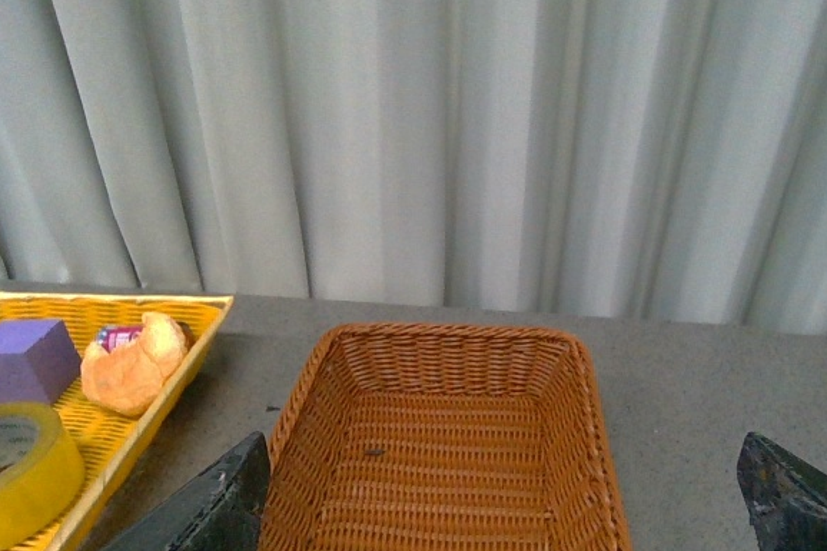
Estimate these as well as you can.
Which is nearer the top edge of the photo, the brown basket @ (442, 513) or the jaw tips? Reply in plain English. The jaw tips are nearer the top of the photo than the brown basket @ (442, 513).
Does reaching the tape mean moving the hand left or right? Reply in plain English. Left!
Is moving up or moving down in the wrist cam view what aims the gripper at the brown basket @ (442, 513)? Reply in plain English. Move the hand down.
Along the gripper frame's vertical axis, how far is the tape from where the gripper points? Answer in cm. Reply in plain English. 22.5 cm down in the tool frame.
